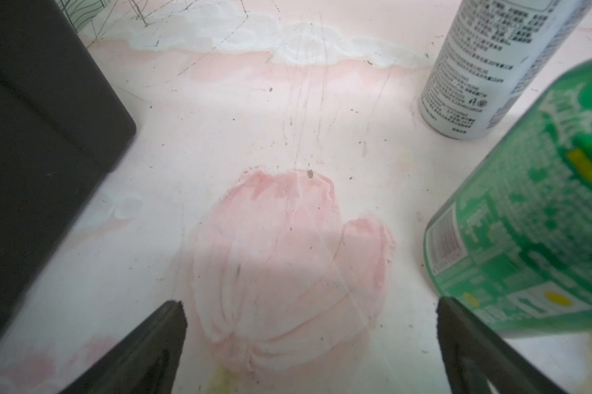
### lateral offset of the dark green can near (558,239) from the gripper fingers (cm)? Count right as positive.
6.6

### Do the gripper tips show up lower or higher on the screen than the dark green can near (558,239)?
lower

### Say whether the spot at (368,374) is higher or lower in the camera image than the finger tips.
lower

